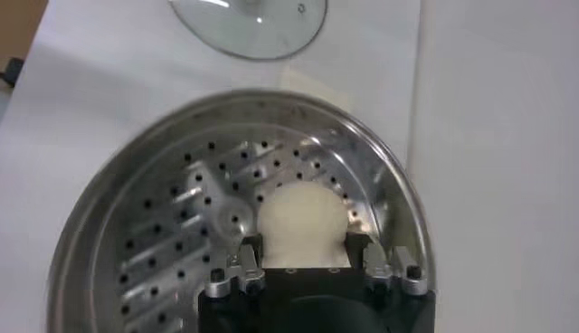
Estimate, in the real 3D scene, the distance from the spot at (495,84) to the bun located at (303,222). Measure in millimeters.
401

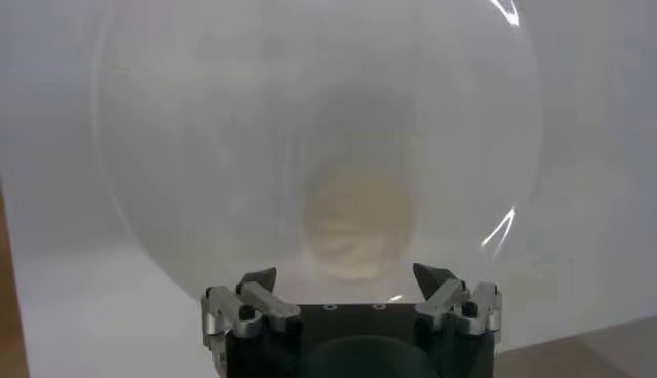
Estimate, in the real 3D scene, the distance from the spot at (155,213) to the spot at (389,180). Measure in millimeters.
168

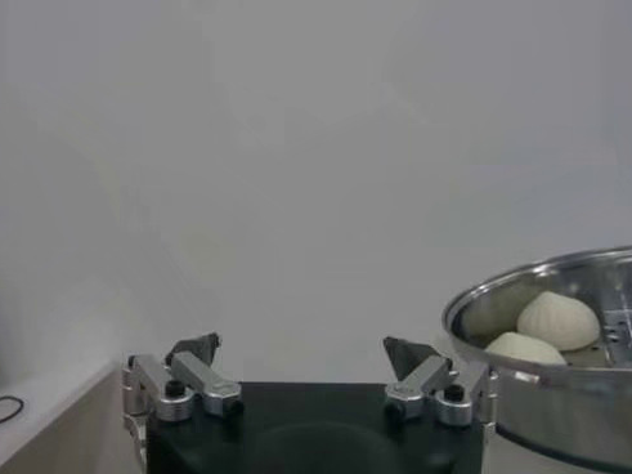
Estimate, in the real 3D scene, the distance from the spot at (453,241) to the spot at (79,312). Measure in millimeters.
643

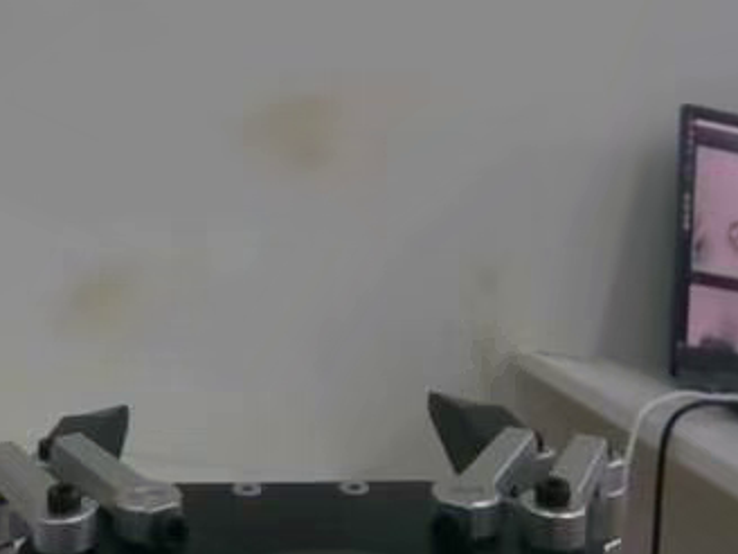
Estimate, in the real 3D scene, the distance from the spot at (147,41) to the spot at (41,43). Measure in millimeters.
90

